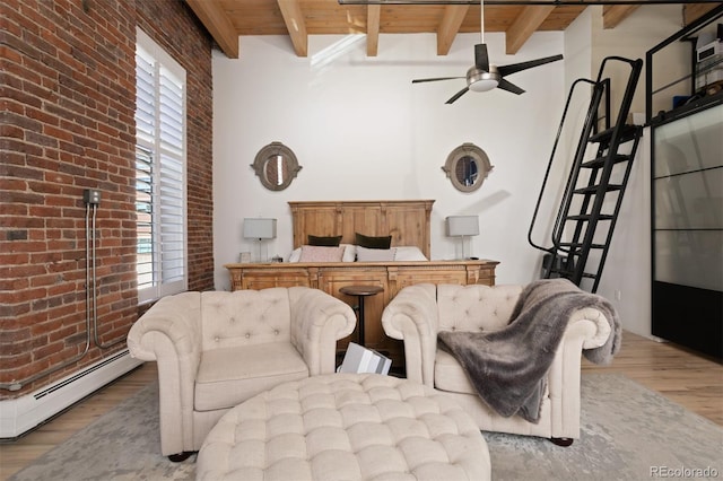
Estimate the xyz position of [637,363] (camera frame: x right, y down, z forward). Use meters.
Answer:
(2.50, 1.11, 3.43)

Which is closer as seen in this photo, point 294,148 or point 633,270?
point 633,270

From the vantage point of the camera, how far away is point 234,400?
201 cm

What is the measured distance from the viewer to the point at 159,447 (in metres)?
2.13

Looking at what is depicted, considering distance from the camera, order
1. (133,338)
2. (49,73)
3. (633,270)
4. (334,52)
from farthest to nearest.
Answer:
(334,52) → (633,270) → (49,73) → (133,338)

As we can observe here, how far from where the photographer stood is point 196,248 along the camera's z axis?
4.98 m

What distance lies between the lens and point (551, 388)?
2078mm

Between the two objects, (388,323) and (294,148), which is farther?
(294,148)

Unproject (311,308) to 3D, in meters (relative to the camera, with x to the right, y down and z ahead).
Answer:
(-0.31, 0.42, 2.34)

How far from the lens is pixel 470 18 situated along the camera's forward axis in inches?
204

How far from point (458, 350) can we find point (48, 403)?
2.64m

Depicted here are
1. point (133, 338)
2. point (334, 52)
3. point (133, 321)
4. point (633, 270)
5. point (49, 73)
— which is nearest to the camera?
point (133, 338)

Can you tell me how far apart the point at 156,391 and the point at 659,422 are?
347cm

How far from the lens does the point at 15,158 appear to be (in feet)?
7.60

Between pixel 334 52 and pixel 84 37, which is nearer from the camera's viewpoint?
pixel 84 37

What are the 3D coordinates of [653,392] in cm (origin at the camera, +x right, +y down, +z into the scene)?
(215, 112, 279)

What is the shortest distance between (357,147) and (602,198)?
10.5ft

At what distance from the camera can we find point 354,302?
357 centimetres

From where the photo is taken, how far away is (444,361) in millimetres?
2221

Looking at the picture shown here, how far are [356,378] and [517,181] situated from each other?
4.61 m

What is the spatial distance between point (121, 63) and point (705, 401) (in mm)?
5298

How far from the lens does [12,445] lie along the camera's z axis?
7.18 ft

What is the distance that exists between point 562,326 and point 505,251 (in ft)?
12.2
